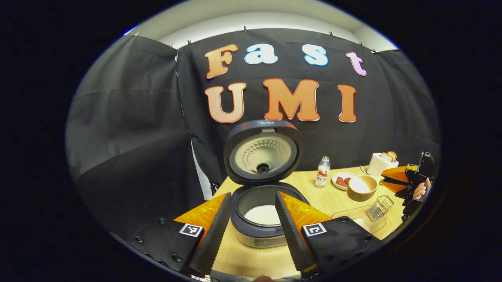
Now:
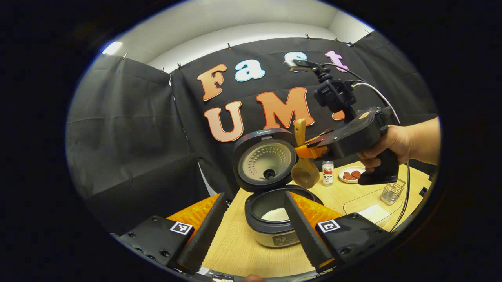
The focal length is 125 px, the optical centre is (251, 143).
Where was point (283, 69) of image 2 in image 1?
[298, 59]
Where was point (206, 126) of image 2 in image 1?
[204, 104]
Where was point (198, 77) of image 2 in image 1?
[206, 54]
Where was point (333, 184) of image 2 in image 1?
[324, 187]
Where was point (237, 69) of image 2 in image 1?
[248, 51]
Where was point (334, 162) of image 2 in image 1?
[331, 164]
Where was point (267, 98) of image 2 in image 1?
[274, 84]
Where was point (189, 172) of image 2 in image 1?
[180, 150]
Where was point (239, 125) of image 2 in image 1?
[240, 107]
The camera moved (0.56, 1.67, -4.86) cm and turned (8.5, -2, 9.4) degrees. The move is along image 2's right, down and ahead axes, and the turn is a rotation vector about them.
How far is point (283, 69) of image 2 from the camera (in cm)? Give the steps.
Same point in image 1: (298, 59)
Lens distortion: too large to triangulate
Depth ≈ 71.8 cm
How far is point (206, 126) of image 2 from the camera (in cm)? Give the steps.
Same point in image 1: (204, 104)
Lens distortion: too large to triangulate
Depth ≈ 96.3 cm
